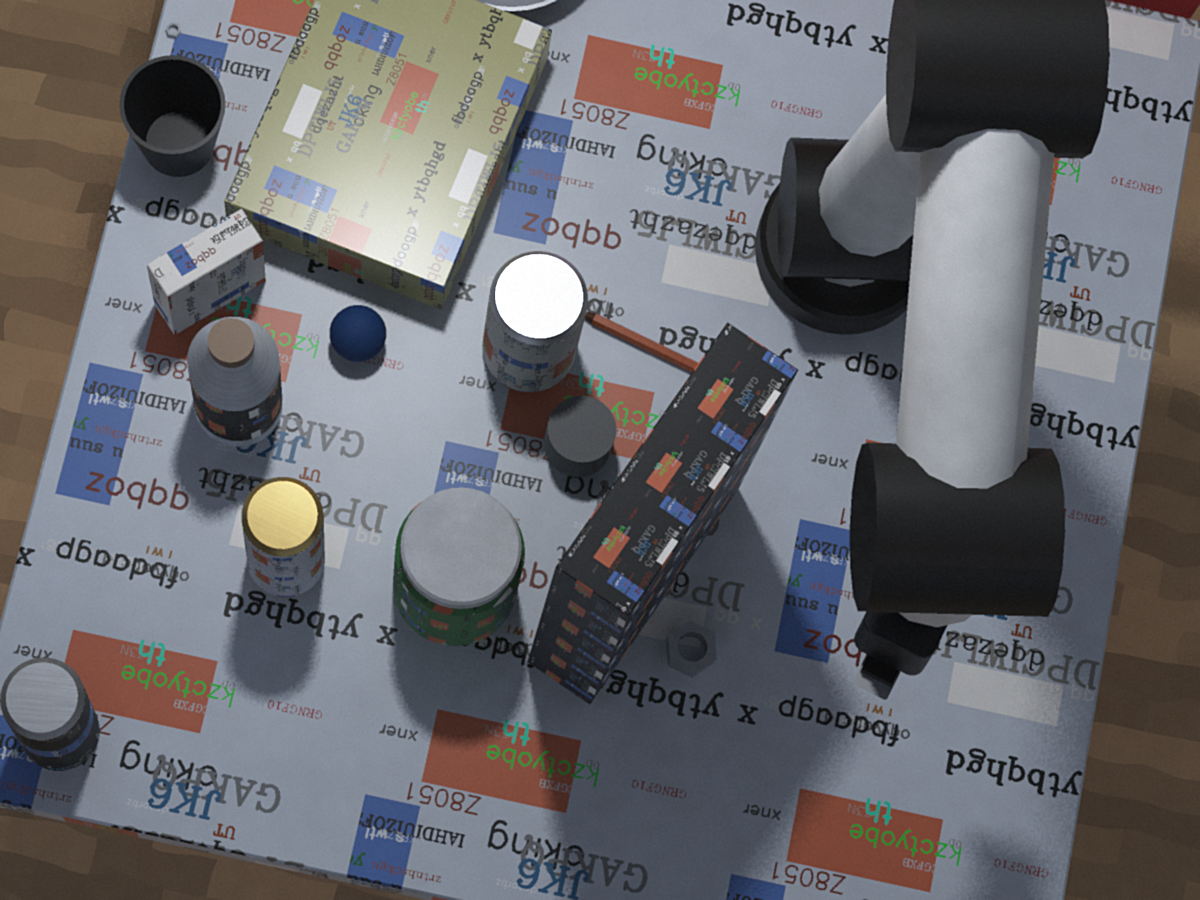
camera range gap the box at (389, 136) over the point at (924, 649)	0.34m
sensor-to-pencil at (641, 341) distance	2.18m
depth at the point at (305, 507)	2.01m
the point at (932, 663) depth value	2.15m
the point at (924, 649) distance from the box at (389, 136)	0.58m
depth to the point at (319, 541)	2.02m
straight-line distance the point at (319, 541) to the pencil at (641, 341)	0.30m
